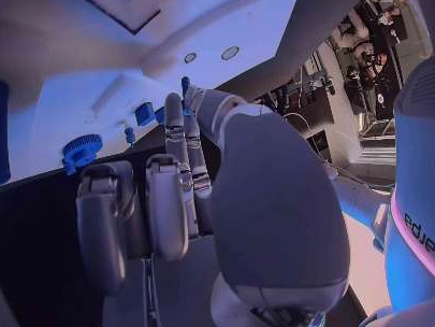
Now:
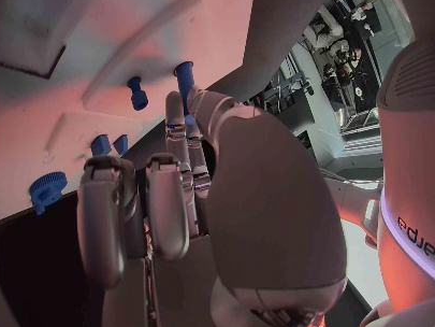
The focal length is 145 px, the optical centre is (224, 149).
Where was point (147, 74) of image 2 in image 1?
[202, 52]
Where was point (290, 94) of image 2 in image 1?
[311, 90]
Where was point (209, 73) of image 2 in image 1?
[248, 61]
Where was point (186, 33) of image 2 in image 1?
[241, 23]
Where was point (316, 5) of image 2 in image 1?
[346, 9]
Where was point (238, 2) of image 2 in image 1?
[285, 3]
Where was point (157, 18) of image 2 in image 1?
[225, 6]
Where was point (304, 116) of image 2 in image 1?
[324, 115]
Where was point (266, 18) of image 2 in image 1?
[303, 18]
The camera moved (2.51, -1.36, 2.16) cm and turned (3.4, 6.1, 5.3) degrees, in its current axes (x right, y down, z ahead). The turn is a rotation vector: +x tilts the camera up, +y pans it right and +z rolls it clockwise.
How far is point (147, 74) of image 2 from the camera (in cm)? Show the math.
Match in image 1: (202, 52)
Lens distortion: too large to triangulate
Estimated depth ≈ 10.9 cm
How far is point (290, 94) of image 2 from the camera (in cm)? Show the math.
Match in image 1: (311, 90)
Lens distortion: too large to triangulate
Estimated depth ≈ 140.6 cm
